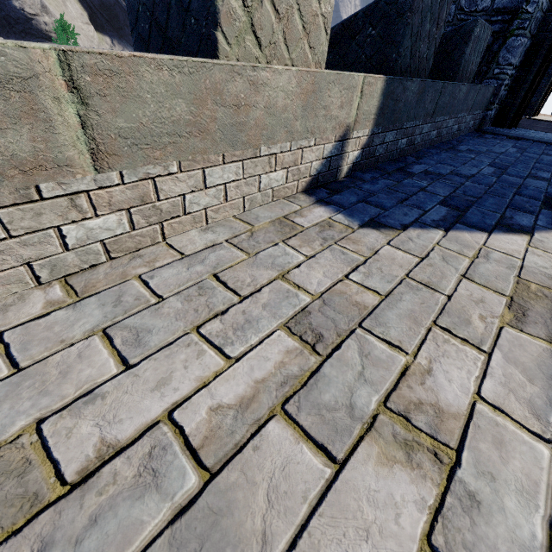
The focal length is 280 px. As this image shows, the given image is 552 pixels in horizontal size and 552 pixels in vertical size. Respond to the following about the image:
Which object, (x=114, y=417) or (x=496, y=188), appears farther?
(x=496, y=188)

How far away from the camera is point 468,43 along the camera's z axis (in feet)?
17.3

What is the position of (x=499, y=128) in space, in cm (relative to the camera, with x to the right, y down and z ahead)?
(687, -454, 847)

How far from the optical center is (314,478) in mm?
907

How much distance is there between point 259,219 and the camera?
235 cm

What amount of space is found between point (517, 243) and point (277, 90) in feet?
7.84

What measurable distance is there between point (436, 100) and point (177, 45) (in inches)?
173

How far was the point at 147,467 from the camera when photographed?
35.0 inches

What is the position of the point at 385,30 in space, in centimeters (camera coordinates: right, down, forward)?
(145, -323, 363)

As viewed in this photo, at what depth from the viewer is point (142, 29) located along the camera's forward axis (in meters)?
2.34

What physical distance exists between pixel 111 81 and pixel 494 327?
237 centimetres

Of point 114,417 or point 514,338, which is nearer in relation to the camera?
point 114,417

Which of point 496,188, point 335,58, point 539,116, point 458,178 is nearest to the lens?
point 496,188

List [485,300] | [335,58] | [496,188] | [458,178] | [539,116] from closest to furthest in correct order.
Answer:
[485,300] → [496,188] → [458,178] → [335,58] → [539,116]

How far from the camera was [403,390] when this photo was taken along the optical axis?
119cm

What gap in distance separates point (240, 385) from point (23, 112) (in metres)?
1.47

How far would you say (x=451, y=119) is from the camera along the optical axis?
5.72 metres

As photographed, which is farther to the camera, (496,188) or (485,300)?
(496,188)

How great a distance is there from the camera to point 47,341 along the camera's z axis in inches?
48.1

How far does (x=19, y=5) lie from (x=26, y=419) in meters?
82.9

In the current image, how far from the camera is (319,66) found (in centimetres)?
268

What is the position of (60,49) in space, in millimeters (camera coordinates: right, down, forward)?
(-916, -964, 1175)

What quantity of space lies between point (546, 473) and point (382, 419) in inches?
21.5
